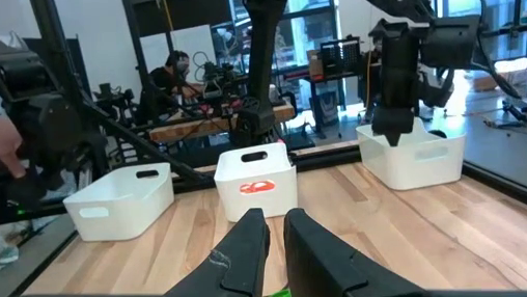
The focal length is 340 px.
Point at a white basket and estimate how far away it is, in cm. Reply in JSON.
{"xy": [116, 207], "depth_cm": 56.9}
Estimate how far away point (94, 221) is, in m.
0.586
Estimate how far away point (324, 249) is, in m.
0.076
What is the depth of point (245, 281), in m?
0.062
